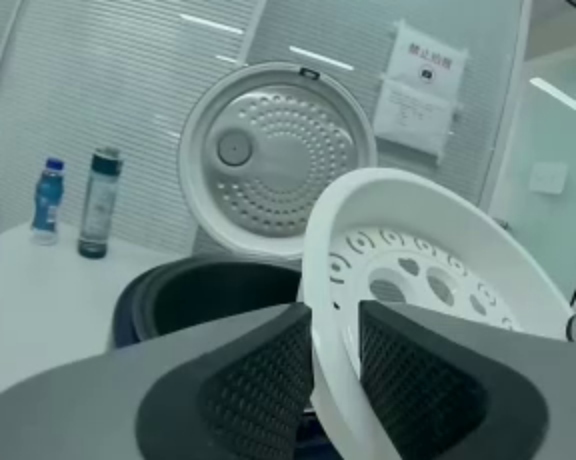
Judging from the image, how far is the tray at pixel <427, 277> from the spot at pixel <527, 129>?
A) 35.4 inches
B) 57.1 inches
B) 57.1 inches
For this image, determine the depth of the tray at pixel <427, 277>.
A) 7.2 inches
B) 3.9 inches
A) 7.2 inches
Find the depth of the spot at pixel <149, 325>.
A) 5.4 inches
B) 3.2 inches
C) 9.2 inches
C) 9.2 inches
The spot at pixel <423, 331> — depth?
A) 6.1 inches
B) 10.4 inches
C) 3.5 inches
C) 3.5 inches
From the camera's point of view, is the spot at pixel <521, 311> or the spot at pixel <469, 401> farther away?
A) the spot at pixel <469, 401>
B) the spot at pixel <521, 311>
B) the spot at pixel <521, 311>
